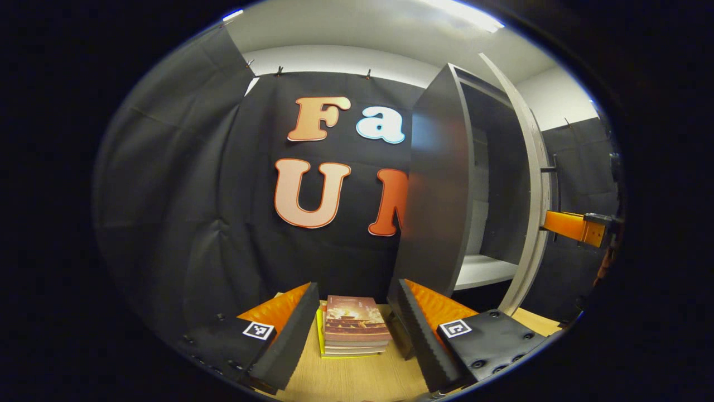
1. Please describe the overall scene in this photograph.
A two-fingered gripper with orange and black parts reaches over a light wooden surface, where a small stack of books or booklets lies between its fingers. Black fabric hangs behind it, decorated with large letters in orange, pink, red and pale blue. To the right stands a tall grey cabinet with its door open, and a second orange and black device is visible near the edge of the view.
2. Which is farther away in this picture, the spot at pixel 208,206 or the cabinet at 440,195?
The spot at pixel 208,206.
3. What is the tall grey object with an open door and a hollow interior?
A cabinet.
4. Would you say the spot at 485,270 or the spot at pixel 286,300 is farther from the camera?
The spot at 485,270.
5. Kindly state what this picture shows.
The picture shows a fisheye view of a gripper positioned around a stack of books or booklets on a wooden surface, with an open cabinet and a black backdrop bearing colourful letters.
